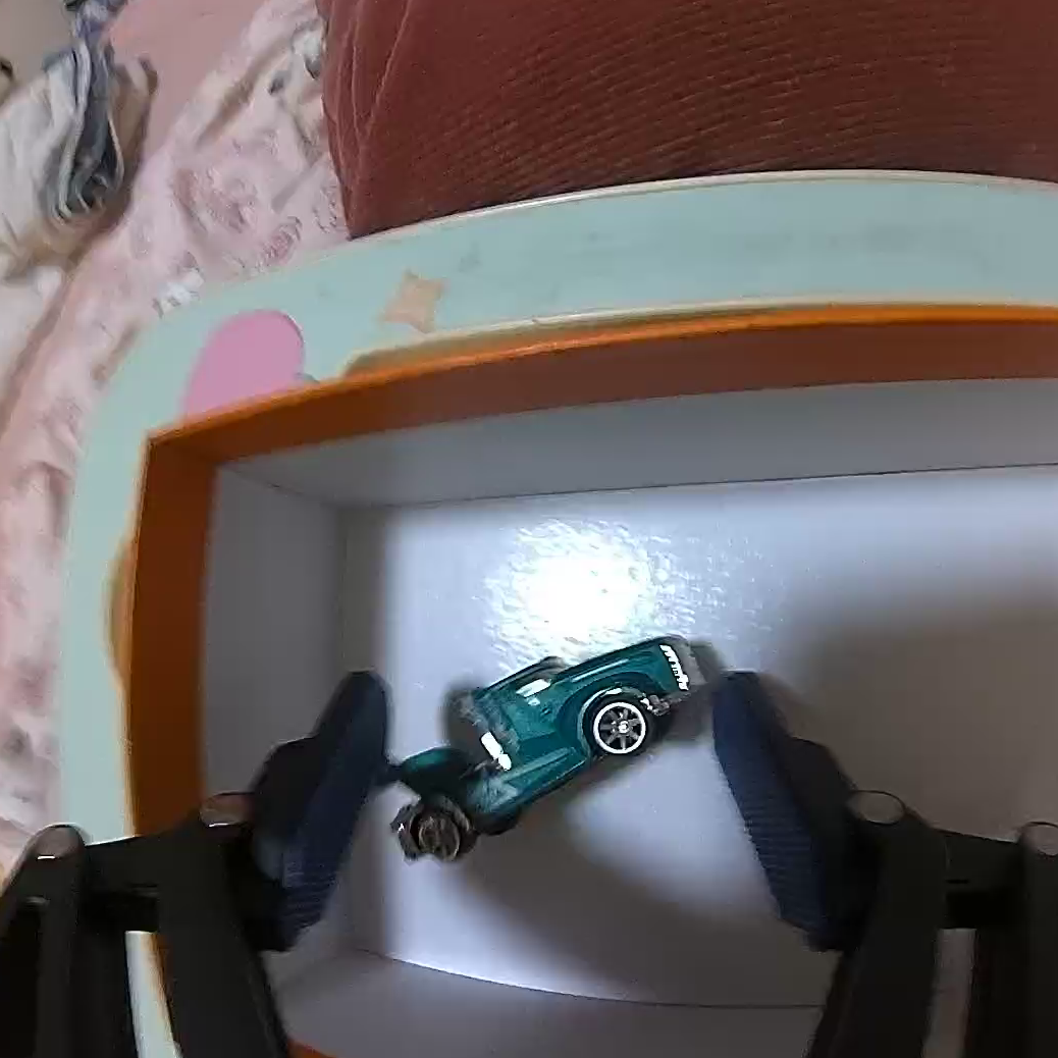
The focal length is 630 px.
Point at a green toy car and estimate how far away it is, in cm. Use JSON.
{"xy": [550, 718], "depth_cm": 11.9}
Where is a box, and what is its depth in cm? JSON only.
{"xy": [1038, 562], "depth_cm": 10.7}
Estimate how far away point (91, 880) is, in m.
0.06
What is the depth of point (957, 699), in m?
0.11
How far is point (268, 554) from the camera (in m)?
0.13
